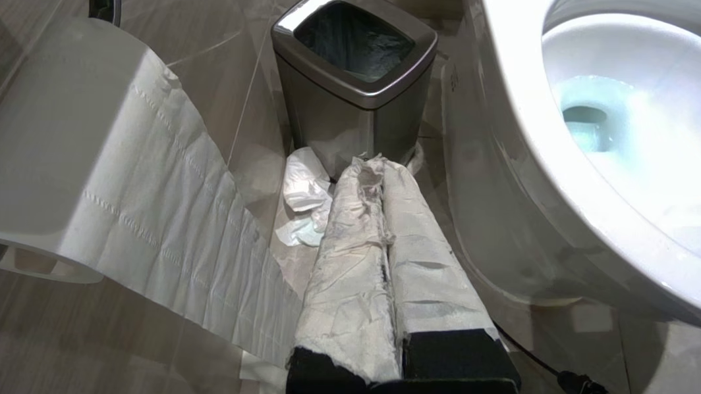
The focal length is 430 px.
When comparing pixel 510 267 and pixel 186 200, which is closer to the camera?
pixel 186 200

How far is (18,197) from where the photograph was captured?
14.9cm

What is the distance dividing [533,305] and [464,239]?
157 millimetres

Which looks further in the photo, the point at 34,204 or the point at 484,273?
the point at 484,273

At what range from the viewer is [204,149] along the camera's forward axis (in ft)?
0.835

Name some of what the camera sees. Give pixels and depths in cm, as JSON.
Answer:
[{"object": "toilet roll", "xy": [57, 148], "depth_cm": 16.0}]

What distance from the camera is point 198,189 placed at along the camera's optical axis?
0.251 m

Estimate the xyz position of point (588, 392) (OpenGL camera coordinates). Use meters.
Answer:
(0.285, -0.234, -0.518)

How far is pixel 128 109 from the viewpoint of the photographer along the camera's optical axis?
181mm

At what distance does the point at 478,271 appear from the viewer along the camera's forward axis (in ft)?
2.467

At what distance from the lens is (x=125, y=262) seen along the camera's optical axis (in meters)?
0.185

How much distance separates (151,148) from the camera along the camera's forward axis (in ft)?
0.657

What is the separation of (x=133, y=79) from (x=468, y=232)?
629 millimetres

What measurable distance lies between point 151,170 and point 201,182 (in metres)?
0.053

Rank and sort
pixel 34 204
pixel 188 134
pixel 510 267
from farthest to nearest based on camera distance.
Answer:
pixel 510 267
pixel 188 134
pixel 34 204

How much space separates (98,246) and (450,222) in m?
0.703

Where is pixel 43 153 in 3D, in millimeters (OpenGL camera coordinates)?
(-116, 16, -157)

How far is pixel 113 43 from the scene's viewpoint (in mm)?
183
